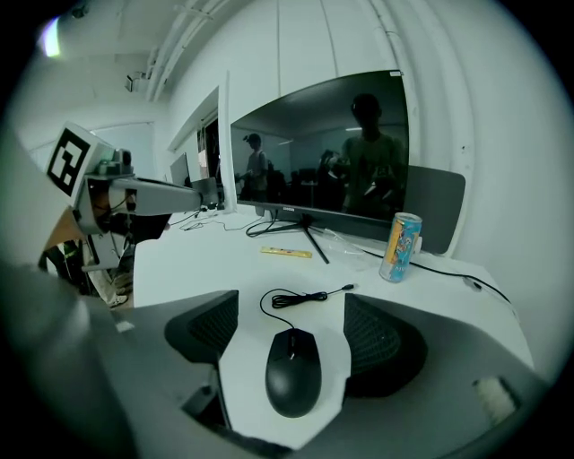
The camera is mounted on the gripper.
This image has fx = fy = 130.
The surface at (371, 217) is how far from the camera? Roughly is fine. Maybe 29 centimetres.
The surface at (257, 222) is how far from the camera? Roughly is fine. Maybe 64 centimetres.
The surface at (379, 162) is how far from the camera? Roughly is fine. Maybe 24 centimetres.
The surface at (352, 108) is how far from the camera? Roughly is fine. Maybe 23 centimetres.
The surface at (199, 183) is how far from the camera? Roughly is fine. Maybe 104 centimetres.
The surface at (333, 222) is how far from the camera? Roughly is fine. Maybe 47 centimetres.
